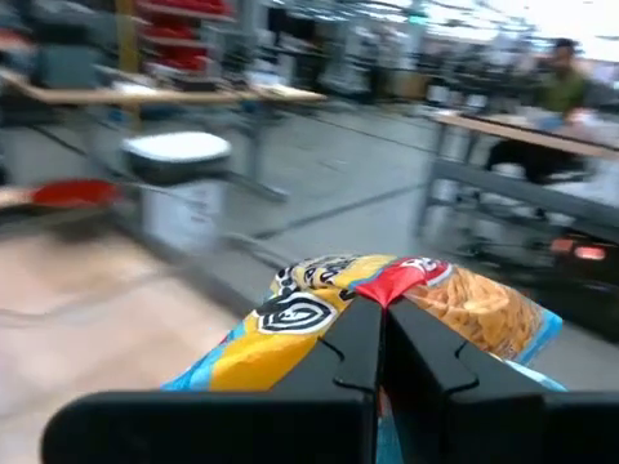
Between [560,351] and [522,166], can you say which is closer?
[560,351]

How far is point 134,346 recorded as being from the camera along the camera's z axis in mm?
431

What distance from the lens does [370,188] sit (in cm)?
368.5

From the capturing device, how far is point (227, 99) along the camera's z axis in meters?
2.617

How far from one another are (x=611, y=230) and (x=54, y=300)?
231.5cm

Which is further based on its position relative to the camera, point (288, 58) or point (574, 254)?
point (288, 58)

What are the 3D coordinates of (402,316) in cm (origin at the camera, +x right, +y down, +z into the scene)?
(2.0, 1.8, 8.5)

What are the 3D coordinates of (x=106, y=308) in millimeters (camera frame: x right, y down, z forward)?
(-227, 86, 481)

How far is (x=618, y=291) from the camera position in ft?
6.193

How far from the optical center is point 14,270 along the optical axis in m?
0.532

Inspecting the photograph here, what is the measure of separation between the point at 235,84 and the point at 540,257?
2328mm

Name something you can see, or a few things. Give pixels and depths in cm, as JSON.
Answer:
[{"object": "snack bag", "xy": [408, 277], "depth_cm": 10.7}]

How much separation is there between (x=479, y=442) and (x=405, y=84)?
19.992ft

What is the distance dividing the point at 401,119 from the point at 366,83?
33.02 inches

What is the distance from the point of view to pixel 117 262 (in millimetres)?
569

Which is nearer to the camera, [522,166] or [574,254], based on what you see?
[574,254]

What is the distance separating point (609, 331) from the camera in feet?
6.332

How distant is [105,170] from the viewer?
2.578 meters
